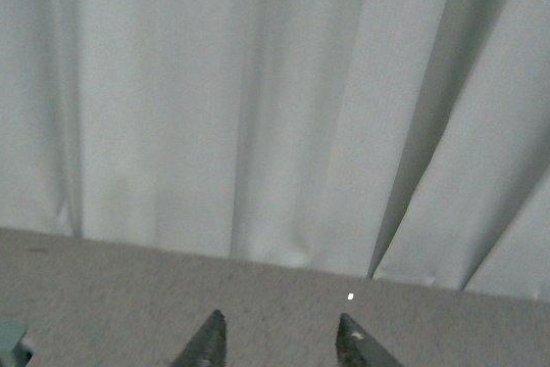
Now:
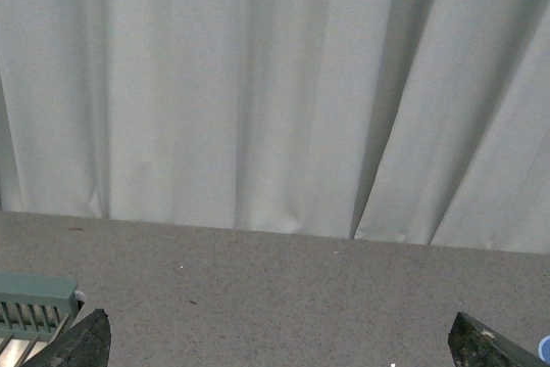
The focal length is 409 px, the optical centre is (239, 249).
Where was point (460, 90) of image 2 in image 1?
[526, 108]
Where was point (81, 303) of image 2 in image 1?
[29, 354]
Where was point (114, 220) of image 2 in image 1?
[87, 240]
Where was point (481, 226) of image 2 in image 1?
[529, 273]
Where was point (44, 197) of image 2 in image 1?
[4, 208]
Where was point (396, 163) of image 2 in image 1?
[434, 194]
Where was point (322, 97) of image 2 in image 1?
[348, 108]
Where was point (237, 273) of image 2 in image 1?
[228, 322]
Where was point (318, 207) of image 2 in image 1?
[333, 239]
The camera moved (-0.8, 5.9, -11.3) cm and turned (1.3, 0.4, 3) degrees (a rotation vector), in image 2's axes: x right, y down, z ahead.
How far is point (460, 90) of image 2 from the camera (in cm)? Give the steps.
Same point in image 1: (526, 108)
Lens distortion: small
Corrected for the turn = (526, 108) rotated by (-1.3, -0.4, -3) degrees = (512, 104)
Parallax in x = 512 − 460 = 52 px
Pixels from centre = 512 − 239 = 273 px
Depth = (focal length × move right − pixels from centre × move ahead) ÷ parallax = (409 × (-0.8) − 273 × (-11.3)) ÷ 52 = (-327.2 − (-3084.9)) ÷ 52 = 2757.7 ÷ 52 = 53.0 cm
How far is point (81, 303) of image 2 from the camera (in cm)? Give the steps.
Same point in image 1: (29, 354)
Lens distortion: small
Corrected for the turn = (29, 354) rotated by (-1.3, -0.4, -3) degrees = (30, 375)
Parallax in y = 375 − 303 = 72 px
Pixels from centre = 375 − 249 = 126 px
Depth = (focal length × move down − pixels from centre × move ahead) ÷ parallax = (409 × 5.9 − 126 × (-11.3)) ÷ 72 = (2413.1 − (-1423.8)) ÷ 72 = 3836.9 ÷ 72 = 53.3 cm
